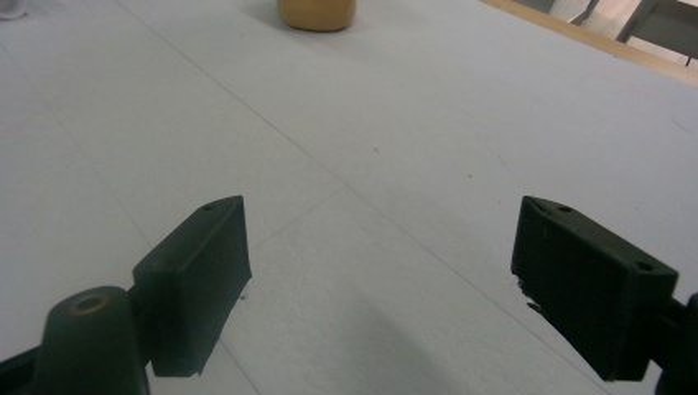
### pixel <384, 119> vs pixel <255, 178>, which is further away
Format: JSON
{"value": "pixel <384, 119>"}

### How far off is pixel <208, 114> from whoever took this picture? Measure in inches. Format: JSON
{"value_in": 8.8}

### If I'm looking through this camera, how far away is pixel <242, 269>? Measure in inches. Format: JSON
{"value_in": 3.7}

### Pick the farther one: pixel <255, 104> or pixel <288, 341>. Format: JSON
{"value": "pixel <255, 104>"}

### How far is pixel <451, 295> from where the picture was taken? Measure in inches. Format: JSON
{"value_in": 6.2}

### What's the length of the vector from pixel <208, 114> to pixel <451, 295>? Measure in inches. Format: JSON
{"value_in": 6.9}

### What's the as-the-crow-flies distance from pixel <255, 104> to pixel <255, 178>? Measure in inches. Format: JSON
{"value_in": 2.6}

